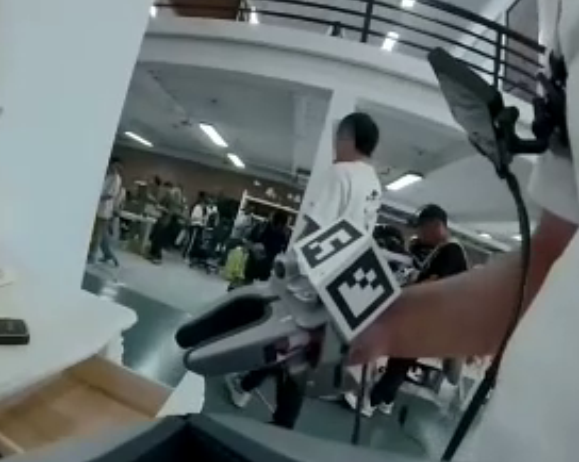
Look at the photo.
Operator: Work out how far the point at column 192, row 435 is from the camera's viewpoint. Give it in centimeters.
Robot: 9 centimetres.
Operator: Which is nearer to us in this shot, the point at column 301, row 50 or the point at column 150, row 399?
Robot: The point at column 150, row 399.
Operator: I'm wondering how far the point at column 409, row 77 is from the point at column 62, row 96. Give it in centimeters.
Robot: 369 centimetres.
Operator: is the point at column 62, row 96 behind the point at column 409, row 77 depth-wise
(Y/N)
Robot: N.
Operator: depth of the point at column 237, row 64
Give it in centimeters.
Robot: 370 centimetres.
Operator: Now find how far the point at column 237, row 64 is from the point at column 192, row 435. Give it in centimeters.
Robot: 420 centimetres.
Operator: If you measured straight from the point at column 150, row 399 to the point at column 247, row 67 with a ruler, what would you get in centimeters?
Robot: 390 centimetres.
